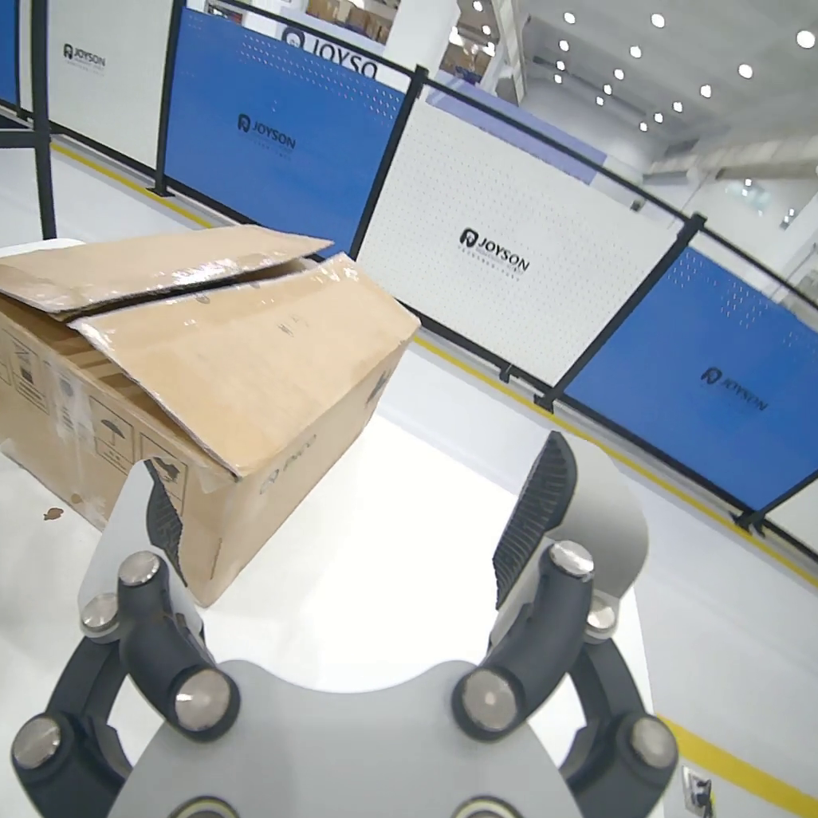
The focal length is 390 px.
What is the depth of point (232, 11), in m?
1.94
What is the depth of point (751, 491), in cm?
225.8
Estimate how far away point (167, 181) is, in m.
2.57
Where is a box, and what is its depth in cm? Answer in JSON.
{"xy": [222, 358], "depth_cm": 23.5}
